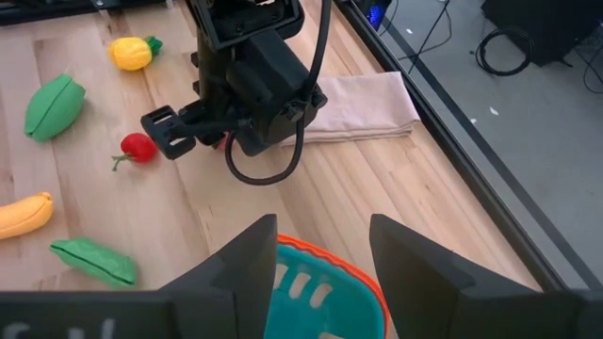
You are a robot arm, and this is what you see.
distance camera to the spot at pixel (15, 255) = 33.4 centimetres
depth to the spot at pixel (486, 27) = 209.1 centimetres
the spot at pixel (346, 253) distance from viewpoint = 39.3 centimetres
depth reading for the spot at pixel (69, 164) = 38.9 centimetres
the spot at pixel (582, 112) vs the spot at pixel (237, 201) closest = The spot at pixel (237, 201)
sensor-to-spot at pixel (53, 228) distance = 35.2 centimetres
